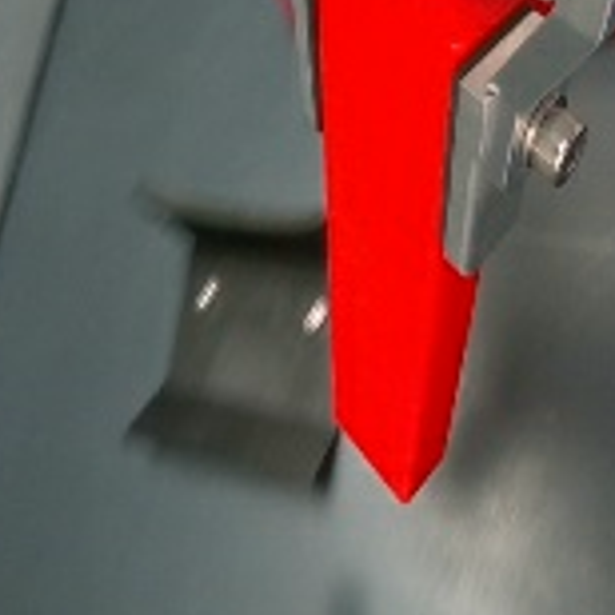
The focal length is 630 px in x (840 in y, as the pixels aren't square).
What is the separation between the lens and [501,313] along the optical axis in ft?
1.15

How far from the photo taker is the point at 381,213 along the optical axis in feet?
0.49

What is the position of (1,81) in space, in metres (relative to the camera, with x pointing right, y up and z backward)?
(-0.230, 0.128, -0.491)

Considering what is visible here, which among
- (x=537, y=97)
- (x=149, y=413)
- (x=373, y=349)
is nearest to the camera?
(x=537, y=97)

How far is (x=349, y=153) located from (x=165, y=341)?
29.8 centimetres

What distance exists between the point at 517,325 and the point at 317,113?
8.97 inches

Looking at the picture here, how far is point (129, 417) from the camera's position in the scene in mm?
423

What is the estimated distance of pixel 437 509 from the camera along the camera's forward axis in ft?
1.13

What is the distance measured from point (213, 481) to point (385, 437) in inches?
8.16

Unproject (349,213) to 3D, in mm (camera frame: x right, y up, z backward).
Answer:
(11, 18, -160)

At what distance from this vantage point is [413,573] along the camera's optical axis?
342 millimetres

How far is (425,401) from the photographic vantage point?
0.18m

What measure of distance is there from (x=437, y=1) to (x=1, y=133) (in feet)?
1.50

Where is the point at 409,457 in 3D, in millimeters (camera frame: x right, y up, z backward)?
(34, -37, -205)

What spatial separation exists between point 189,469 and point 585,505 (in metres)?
0.23

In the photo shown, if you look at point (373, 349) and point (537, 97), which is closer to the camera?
point (537, 97)

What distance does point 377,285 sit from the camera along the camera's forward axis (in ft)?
0.55

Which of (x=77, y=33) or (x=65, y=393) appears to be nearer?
(x=65, y=393)

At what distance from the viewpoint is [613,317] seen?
327 mm

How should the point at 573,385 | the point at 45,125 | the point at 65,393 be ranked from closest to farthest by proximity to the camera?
the point at 573,385
the point at 65,393
the point at 45,125

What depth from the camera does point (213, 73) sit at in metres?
0.45

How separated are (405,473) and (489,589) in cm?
14.7
